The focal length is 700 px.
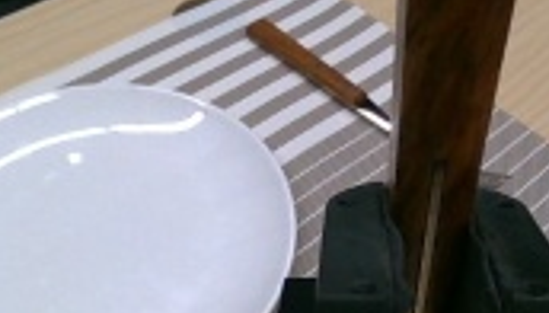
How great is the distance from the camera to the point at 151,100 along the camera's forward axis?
40.6 cm

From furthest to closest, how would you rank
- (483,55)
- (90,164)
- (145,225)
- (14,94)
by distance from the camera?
(14,94), (90,164), (145,225), (483,55)

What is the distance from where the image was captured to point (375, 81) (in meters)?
0.440

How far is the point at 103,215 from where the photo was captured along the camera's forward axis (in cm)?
36.7

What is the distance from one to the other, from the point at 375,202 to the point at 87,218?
0.951ft

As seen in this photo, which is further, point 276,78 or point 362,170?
point 276,78

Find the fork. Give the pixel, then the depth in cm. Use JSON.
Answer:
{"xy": [317, 75], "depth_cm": 43.2}

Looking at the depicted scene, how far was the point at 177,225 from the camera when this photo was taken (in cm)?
36.1

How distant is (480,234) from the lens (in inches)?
3.50

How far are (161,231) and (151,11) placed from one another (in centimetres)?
19.0

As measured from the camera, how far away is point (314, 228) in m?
0.364

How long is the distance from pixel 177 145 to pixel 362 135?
10.6 cm

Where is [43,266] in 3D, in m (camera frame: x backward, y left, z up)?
(-0.347, 0.110, -0.054)

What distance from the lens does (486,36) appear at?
71 mm

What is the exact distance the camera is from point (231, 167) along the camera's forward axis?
1.246ft

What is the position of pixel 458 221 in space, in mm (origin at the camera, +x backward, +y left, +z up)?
(-89, -24, -9)

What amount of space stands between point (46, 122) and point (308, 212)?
0.498ft

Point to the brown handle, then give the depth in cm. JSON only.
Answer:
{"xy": [461, 4], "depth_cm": 6.8}

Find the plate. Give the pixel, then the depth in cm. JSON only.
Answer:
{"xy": [71, 250], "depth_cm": 35.2}

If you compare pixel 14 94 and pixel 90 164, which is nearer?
pixel 90 164
